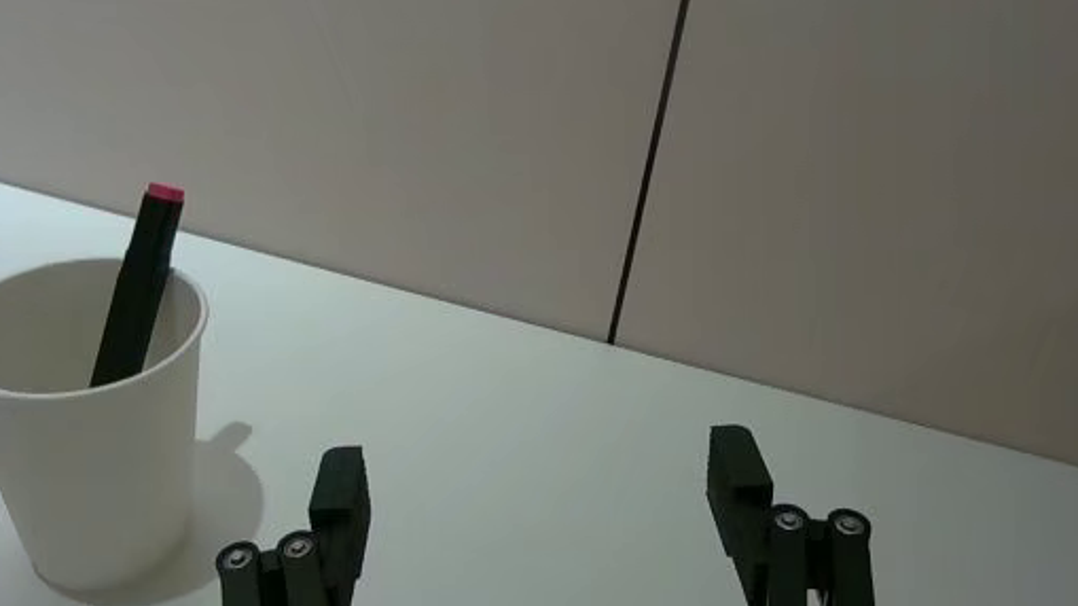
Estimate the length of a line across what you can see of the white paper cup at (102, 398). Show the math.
True size: about 12.7 cm
Endpoints: (42, 267), (172, 547)
Size in the image = sqrt((172 - 42)^2 + (547 - 267)^2) = 309 px
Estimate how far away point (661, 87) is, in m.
0.446
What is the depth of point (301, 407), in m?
0.448
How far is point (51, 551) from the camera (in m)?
0.320
